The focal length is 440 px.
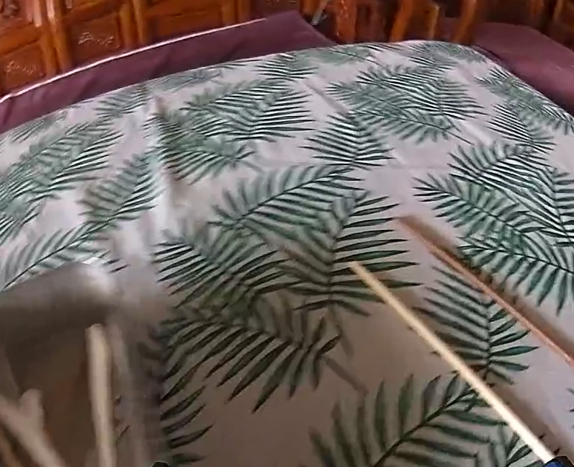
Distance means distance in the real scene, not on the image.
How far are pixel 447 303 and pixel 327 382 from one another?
9.5 cm

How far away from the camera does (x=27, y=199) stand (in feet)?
1.255

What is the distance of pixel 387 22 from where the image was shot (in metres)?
0.777

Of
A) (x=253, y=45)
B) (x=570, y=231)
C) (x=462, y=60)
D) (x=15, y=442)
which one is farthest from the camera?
(x=253, y=45)

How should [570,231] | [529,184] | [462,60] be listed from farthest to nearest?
[462,60] → [529,184] → [570,231]

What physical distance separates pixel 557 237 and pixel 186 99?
0.413 metres

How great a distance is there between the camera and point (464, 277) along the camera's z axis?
0.277 meters

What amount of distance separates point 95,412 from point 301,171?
0.244 metres

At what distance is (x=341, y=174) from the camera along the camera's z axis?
0.365 m

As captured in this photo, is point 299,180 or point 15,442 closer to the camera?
point 15,442

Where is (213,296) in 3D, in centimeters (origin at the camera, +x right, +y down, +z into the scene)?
(-4.7, 3.8, 27.7)

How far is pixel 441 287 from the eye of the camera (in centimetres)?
27.2

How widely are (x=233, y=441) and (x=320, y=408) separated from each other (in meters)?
0.048

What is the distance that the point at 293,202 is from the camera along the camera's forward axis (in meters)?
0.340

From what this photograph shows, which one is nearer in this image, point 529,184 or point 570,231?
point 570,231

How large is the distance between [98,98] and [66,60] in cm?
67.9

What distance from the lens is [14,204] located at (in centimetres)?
38.1

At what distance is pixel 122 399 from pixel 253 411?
0.248 ft

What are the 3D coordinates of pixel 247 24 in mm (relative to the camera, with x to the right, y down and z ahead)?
(-123, -565, 1095)

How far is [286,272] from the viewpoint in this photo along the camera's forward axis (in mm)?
288

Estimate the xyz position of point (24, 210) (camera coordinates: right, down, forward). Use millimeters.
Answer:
(-251, -37, 371)

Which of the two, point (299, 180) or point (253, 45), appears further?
point (253, 45)

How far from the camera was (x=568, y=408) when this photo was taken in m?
0.201
